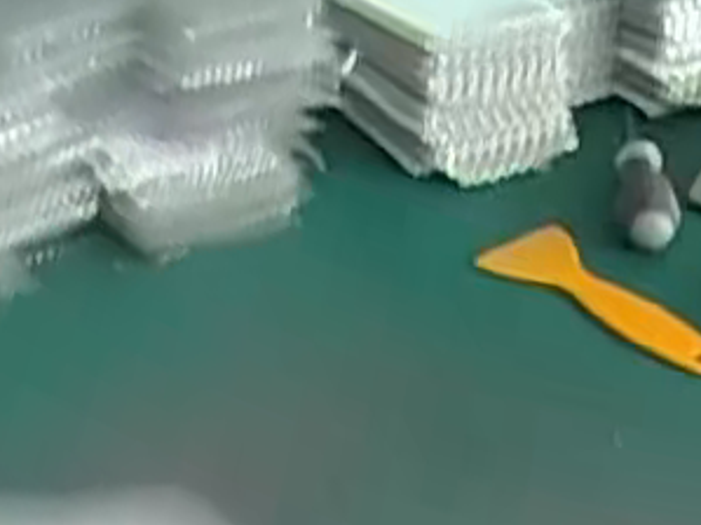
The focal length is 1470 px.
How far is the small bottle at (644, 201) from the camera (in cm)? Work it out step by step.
Edges: (624, 142), (663, 251)
Real span ≈ 5.8 cm
Apparent span = √((663 − 624)² + (251 − 142)²) = 116 px
Depth = focal length × real span ÷ apparent span = 1470 × 5.8 ÷ 116 = 73.5 cm
